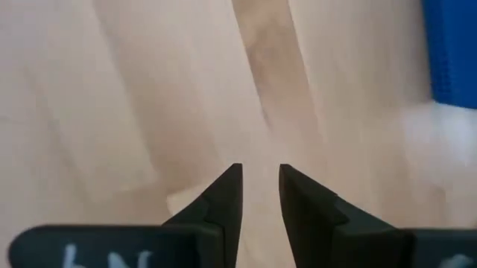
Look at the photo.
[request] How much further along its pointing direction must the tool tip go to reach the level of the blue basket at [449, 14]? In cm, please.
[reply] I'd say 13.2 cm.
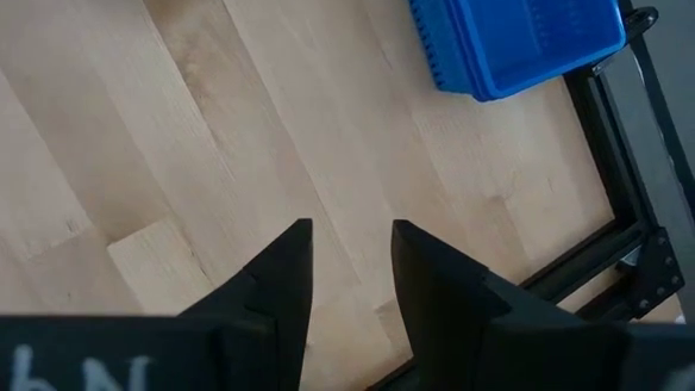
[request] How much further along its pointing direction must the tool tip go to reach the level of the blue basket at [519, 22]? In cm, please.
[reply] I'd say 22.7 cm.
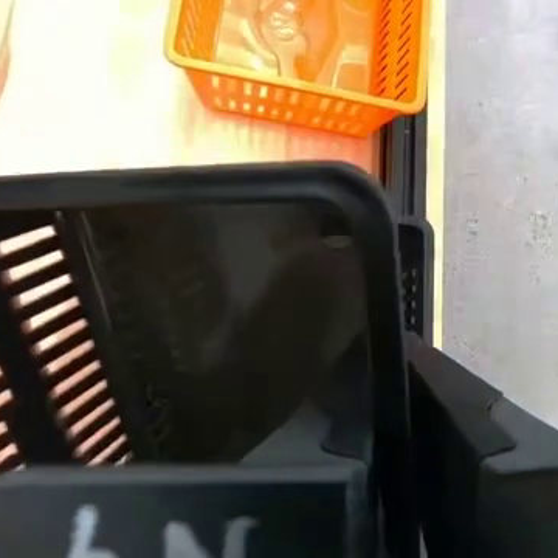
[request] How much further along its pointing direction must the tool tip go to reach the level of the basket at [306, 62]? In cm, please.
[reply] I'd say 20.5 cm.
